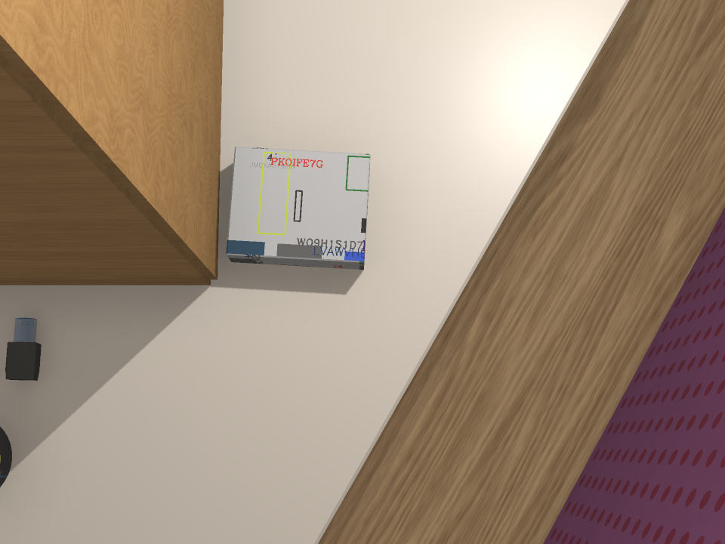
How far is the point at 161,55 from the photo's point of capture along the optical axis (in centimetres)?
48.3

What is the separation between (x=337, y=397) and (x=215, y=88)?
0.205m

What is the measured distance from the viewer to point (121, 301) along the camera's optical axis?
661 millimetres

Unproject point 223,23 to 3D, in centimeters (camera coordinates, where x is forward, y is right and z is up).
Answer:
(69.0, -9.1, 16.2)

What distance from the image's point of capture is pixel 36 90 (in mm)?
311

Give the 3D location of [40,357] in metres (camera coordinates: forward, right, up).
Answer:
(0.653, -0.199, -0.053)

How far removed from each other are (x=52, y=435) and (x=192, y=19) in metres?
0.268

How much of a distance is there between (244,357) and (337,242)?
0.306ft

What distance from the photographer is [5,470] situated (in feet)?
2.073

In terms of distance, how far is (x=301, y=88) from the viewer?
683 millimetres

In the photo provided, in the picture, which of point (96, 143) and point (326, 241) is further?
point (326, 241)

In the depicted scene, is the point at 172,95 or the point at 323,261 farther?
the point at 323,261

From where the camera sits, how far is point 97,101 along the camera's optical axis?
14.40 inches

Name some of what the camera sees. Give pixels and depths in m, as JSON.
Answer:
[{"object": "plug", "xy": [23, 351], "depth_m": 0.644}]

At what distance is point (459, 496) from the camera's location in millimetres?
1373

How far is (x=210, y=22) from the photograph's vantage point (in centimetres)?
63.3

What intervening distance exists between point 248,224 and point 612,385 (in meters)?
0.873
